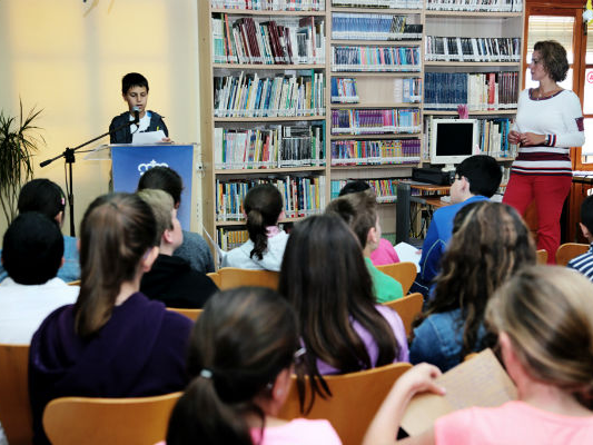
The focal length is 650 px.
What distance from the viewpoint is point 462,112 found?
221 inches

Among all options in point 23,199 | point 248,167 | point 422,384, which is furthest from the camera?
point 248,167

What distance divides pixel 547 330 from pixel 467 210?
88 cm

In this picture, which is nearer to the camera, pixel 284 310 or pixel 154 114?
pixel 284 310

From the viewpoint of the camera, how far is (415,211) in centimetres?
593

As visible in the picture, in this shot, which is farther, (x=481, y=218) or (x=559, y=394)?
(x=481, y=218)

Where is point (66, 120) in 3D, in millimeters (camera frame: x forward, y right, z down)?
(5225, -1855, -820)

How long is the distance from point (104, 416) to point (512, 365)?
2.54 feet

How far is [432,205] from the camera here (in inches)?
211

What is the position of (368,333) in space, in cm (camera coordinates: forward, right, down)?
(161, 18, 27)

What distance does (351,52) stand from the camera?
5438 mm

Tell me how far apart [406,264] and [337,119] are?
2953 mm

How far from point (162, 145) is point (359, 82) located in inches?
88.2

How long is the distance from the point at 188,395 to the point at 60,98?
4777 mm

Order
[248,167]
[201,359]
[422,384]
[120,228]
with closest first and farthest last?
[201,359]
[422,384]
[120,228]
[248,167]

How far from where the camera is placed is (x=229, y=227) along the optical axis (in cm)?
548

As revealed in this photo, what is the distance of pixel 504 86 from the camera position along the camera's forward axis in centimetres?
590

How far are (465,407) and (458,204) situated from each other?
1.95 meters

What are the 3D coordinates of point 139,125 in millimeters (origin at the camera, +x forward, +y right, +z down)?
(4591, -1109, -688)

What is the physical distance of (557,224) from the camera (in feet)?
14.3

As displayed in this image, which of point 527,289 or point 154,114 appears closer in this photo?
point 527,289

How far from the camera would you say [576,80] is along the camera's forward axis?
21.2 feet

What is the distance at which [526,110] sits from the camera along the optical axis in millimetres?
4464
